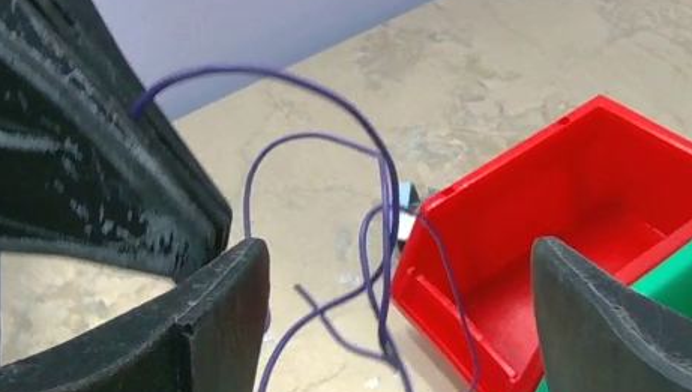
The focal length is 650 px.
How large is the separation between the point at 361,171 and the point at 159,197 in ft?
1.385

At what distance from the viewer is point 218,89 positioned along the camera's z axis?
0.745 m

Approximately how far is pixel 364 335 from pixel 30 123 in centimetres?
32.4

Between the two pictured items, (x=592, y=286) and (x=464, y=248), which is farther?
(x=464, y=248)

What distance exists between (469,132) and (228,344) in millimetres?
448

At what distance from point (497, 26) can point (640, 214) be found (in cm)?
31.1

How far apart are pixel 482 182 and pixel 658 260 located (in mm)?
112

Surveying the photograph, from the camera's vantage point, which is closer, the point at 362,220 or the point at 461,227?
the point at 461,227

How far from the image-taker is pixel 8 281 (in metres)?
0.575

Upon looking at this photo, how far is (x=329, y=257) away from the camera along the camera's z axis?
1.580 feet

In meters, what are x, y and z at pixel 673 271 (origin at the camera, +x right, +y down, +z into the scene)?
(0.152, 0.035, 0.291)

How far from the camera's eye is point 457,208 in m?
0.380

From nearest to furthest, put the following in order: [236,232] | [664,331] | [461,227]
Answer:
[664,331] → [461,227] → [236,232]

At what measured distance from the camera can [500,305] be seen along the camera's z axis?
1.321ft

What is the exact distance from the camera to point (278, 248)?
506 millimetres

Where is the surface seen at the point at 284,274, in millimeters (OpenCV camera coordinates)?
(-44, 57, 483)

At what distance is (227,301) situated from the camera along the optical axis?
11.6 centimetres

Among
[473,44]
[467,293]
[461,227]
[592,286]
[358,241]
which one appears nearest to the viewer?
[592,286]

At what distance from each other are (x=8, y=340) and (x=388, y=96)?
372mm

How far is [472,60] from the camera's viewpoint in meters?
0.624

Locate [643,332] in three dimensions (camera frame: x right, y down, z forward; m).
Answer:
(0.041, 0.019, 0.086)

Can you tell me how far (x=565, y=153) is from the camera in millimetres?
400

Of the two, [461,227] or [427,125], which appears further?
[427,125]
